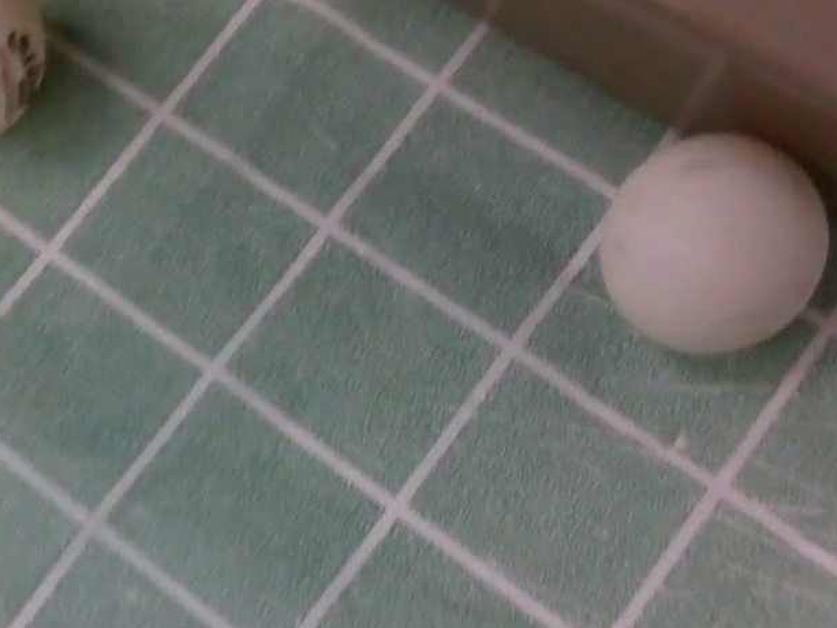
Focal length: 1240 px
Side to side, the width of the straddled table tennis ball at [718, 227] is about 3.9 cm.
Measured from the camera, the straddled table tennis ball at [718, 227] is 21.9 cm away.
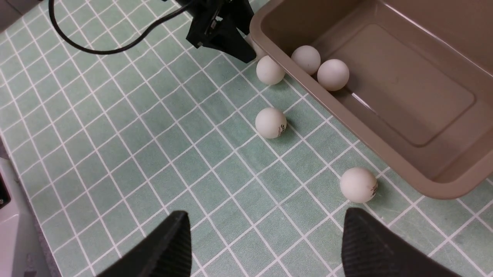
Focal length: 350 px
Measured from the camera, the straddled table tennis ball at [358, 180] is 38.3 cm away.
